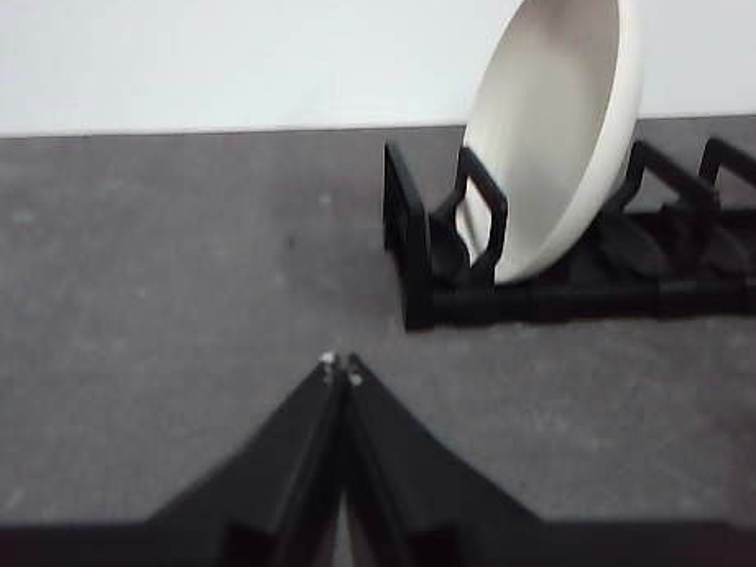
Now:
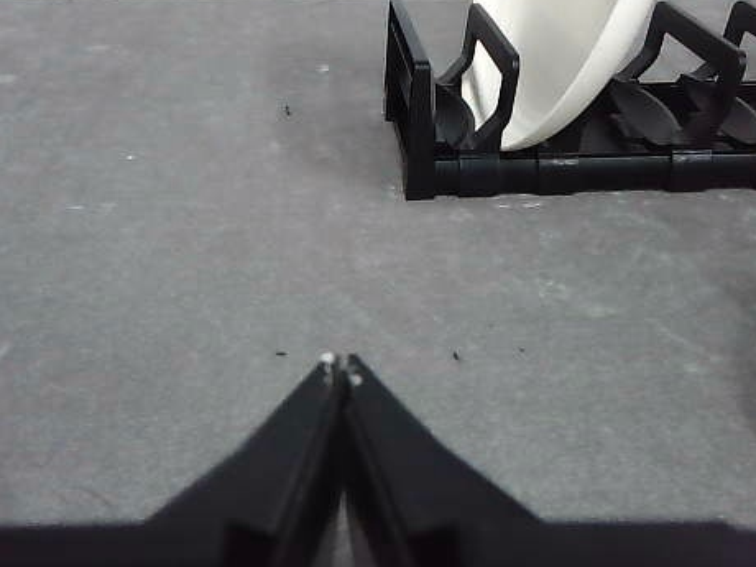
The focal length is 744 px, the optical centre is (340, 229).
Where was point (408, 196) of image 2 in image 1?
[407, 328]
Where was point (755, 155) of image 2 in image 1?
[738, 284]
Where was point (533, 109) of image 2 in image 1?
[524, 244]
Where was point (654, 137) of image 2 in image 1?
[641, 267]
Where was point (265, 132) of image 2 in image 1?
[270, 265]
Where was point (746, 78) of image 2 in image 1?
[725, 208]
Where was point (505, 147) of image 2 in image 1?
[498, 280]
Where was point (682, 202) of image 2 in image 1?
[671, 331]
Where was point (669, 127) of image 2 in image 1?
[654, 257]
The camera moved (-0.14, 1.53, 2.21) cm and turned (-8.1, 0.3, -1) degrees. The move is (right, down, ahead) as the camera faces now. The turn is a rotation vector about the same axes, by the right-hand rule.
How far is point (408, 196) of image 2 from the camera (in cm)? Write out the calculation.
Match in image 1: (407, 328)
Lens distortion: small
Without the rotation = (407, 328) rotated by (8.1, -0.3, 1) degrees = (402, 223)
Shift in y = 223 - 196 = 27 px
Pixels from centre = 223 - 229 = -6 px
Depth = (focal length × move down - pixels from centre × move ahead) / shift = (744 × 1.53 - (-6) × 2.21) / 27 = (1138.32 - (-13.26)) / 27 = 1151.58 / 27 = 42.7 cm
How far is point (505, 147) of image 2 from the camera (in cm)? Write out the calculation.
Match in image 1: (498, 280)
Lens distortion: small
Without the rotation = (498, 280) rotated by (8.1, -0.3, 1) degrees = (494, 177)
Shift in y = 177 - 147 = 30 px
Pixels from centre = 177 - 229 = -52 px
Depth = (focal length × move down - pixels from centre × move ahead) / shift = (744 × 1.53 - (-52) × 2.21) / 30 = (1138.32 - (-114.92)) / 30 = 1253.24 / 30 = 41.8 cm
